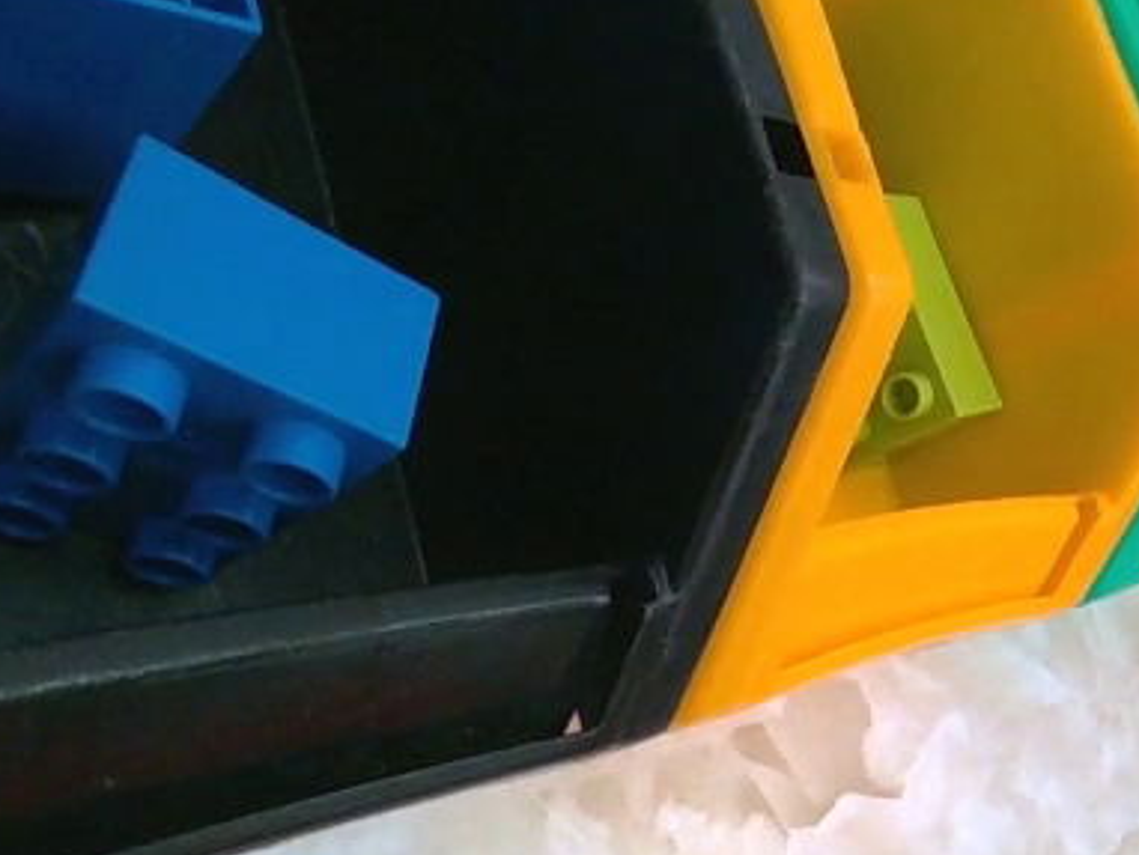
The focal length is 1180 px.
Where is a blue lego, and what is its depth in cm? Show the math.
Location: (222, 370)
Edge pixels: (43, 319), (346, 485)
Span in the image = sqrt((346 - 43)^2 + (485 - 319)^2) = 345 px
Actual span: about 3.1 cm
Distance from the camera = focal length * actual span / span in the image = 1180 * 3.1 / 345 = 10.6 cm
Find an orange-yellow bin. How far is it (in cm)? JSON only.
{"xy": [958, 34], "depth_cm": 24.0}
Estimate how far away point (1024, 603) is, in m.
0.23
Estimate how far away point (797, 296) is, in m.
0.12
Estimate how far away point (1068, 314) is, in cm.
23.2
